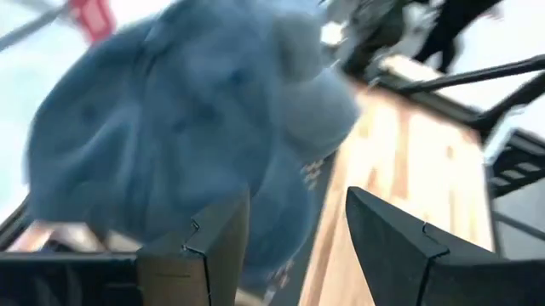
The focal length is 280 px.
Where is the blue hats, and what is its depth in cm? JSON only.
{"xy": [188, 127], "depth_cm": 19.1}
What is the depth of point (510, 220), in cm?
180.5
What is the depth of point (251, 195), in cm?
21.6
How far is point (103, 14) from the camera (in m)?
0.271
